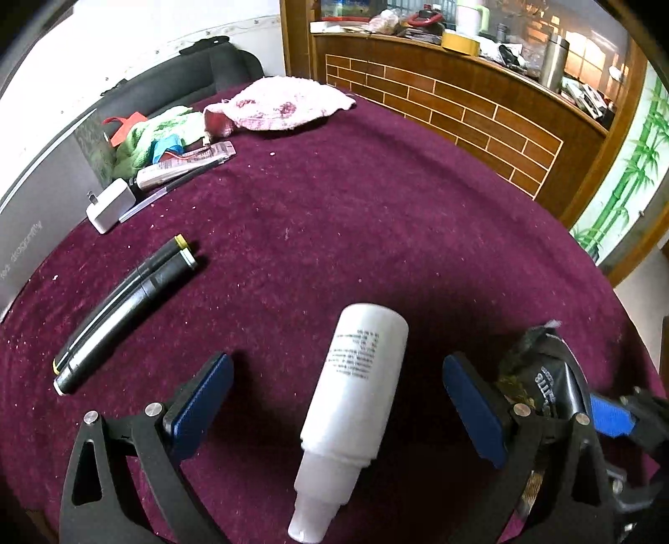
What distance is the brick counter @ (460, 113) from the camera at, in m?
It's about 0.546 meters away.
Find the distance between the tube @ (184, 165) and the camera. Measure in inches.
Somewhere near 7.5 inches.
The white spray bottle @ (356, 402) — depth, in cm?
The camera is 7.4 centimeters from the white spray bottle @ (356, 402).
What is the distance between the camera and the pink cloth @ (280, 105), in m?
It's about 0.203 meters away.
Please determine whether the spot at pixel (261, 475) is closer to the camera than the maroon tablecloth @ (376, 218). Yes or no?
Yes.
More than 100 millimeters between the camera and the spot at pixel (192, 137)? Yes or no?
Yes.
